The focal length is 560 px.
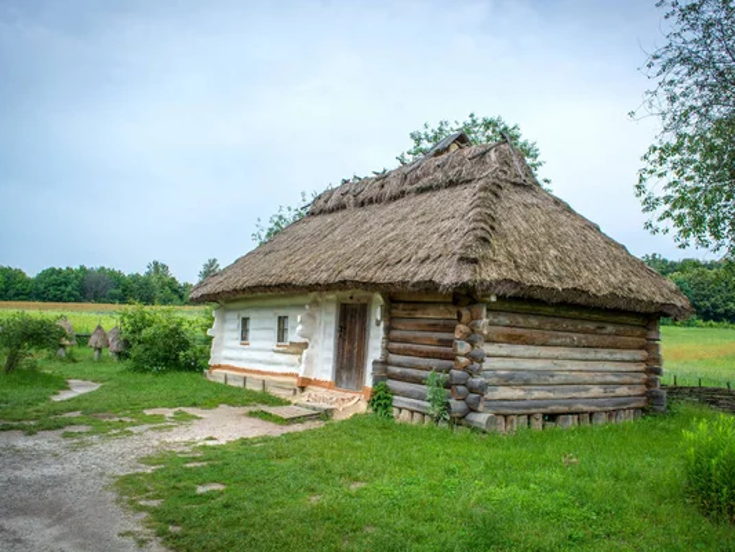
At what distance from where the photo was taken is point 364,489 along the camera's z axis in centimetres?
566

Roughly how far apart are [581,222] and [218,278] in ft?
33.4

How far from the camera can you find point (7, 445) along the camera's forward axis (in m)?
7.48

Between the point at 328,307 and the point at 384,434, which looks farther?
the point at 328,307

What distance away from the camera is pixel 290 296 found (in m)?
13.4

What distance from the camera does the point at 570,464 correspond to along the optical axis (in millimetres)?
6878

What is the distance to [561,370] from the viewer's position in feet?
32.8

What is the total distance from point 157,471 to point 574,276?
7031 millimetres

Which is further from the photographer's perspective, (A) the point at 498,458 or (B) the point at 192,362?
(B) the point at 192,362

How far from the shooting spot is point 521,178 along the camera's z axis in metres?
12.4

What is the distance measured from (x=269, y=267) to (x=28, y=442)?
7.02m

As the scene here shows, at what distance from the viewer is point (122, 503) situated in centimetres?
528

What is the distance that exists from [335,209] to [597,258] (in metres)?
7.81

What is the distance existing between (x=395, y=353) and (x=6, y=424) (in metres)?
6.29

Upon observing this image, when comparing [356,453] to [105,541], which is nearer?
[105,541]

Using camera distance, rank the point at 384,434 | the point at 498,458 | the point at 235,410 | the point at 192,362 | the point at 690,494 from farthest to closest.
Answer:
the point at 192,362
the point at 235,410
the point at 384,434
the point at 498,458
the point at 690,494

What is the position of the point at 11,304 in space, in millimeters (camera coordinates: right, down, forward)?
(-25879, 2056, 41246)

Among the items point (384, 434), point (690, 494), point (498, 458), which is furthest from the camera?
point (384, 434)

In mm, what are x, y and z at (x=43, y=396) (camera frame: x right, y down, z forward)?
(-6517, 2428, 11391)

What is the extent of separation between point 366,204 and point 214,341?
6203 mm

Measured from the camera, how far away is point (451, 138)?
51.5 feet

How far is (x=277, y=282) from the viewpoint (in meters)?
12.2

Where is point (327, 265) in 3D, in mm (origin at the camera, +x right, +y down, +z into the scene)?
(-804, -209, 11301)
